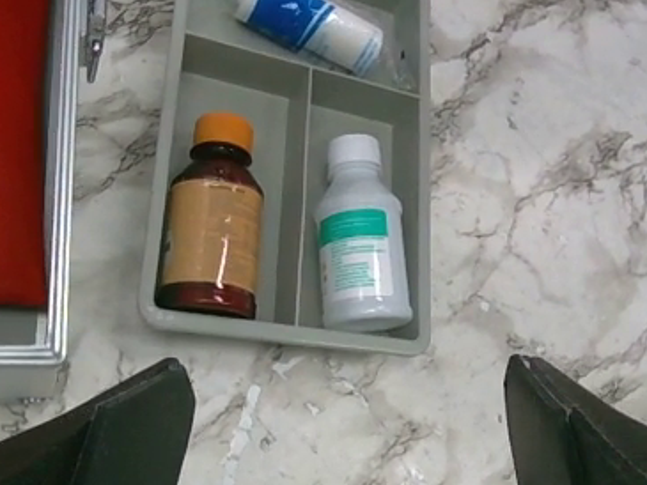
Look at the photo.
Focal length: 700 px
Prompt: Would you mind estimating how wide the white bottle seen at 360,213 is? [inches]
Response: around 1.6 inches

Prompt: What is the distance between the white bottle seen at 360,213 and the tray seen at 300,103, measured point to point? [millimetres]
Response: around 76 millimetres

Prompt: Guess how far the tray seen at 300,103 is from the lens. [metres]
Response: around 0.372 metres

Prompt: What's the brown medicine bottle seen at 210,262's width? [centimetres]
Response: around 4.1 centimetres

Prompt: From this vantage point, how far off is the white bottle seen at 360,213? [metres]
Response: around 0.344 metres

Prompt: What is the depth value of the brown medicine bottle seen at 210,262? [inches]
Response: around 11.9 inches

